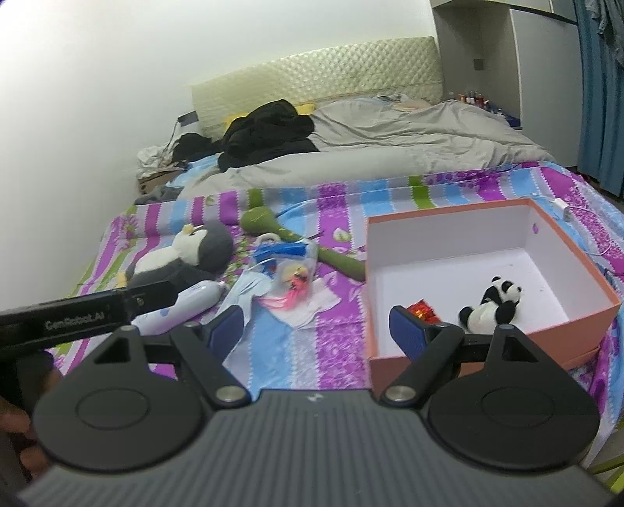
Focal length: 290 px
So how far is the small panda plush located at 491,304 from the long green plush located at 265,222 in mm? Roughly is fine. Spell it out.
Five hundred eighty-seven millimetres.

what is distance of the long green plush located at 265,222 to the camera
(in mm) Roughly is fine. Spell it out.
Seven hundred seventy-one millimetres.

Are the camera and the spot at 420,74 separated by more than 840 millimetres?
Yes.

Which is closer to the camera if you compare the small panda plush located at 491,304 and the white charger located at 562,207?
The small panda plush.

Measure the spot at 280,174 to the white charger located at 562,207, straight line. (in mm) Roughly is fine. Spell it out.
Eight hundred thirty-six millimetres.

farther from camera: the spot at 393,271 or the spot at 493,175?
The spot at 493,175.

